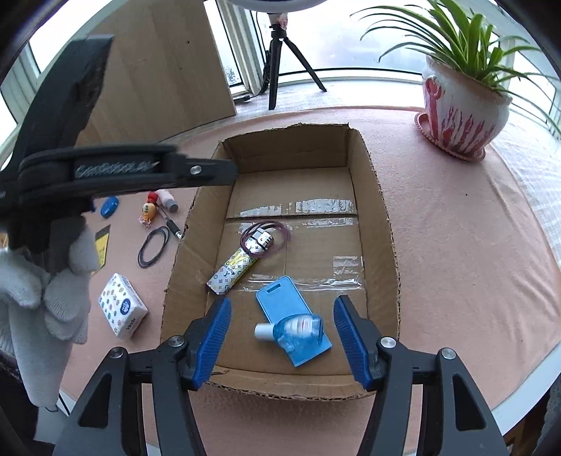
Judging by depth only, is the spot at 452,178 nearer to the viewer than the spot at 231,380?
No
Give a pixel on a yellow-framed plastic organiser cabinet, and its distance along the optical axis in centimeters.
Not visible
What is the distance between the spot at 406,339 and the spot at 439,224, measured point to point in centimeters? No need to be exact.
~13 cm
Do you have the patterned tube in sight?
Yes
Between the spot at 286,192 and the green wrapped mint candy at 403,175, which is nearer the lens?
Not visible
